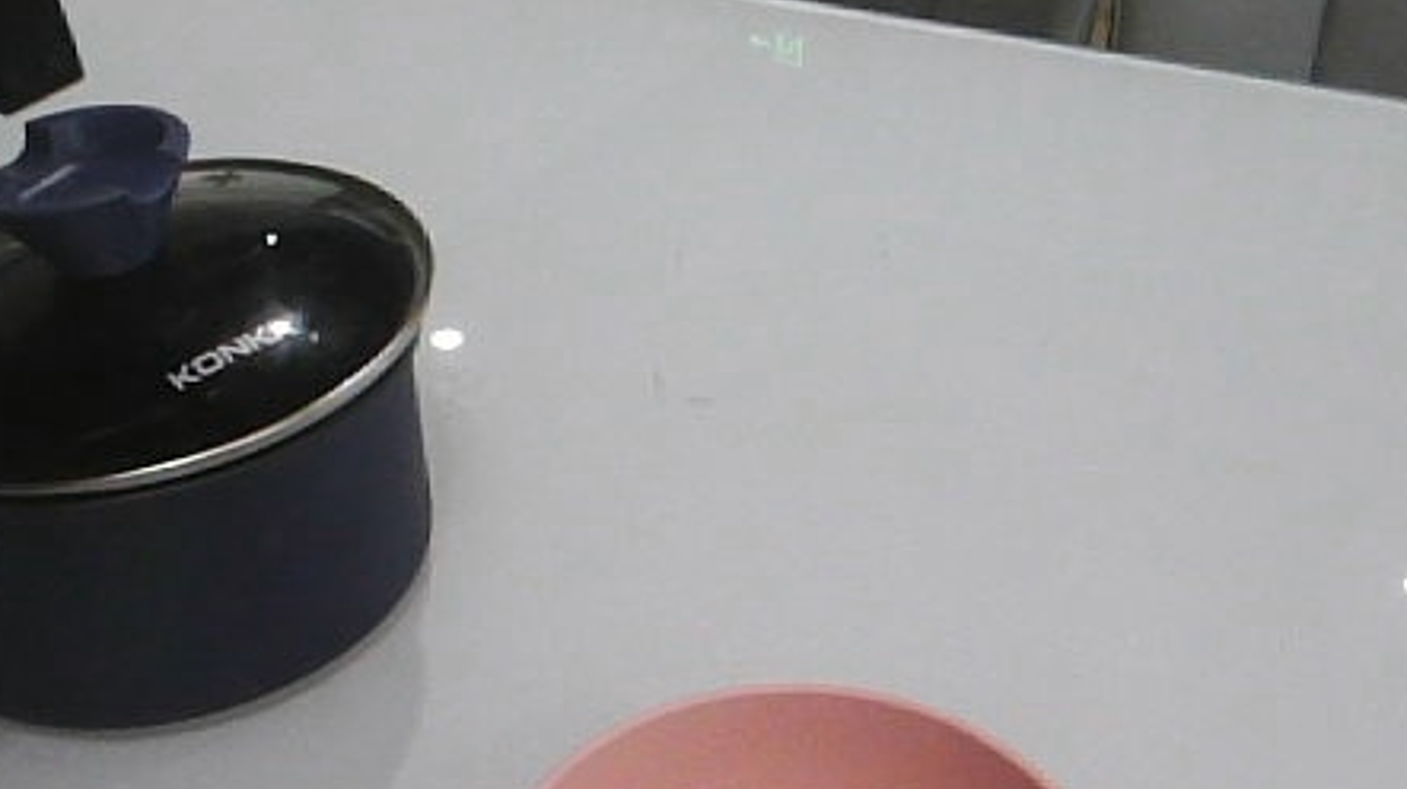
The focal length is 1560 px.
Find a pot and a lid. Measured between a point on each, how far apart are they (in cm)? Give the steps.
Pot: at (113, 424), depth ≈ 40.0 cm
Lid: at (4, 373), depth ≈ 42.0 cm
Difference in the image plane ≈ 3.9 cm
Depth difference = 42.0 - 40.0 = 2.0 cm
Distance = sqrt(difference in the image plane^2 + depth difference^2) = sqrt(3.9^2 + 2.0^2) = 4.4 cm
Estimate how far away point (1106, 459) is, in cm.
54.5
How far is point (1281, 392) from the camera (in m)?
0.580
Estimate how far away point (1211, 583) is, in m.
0.491
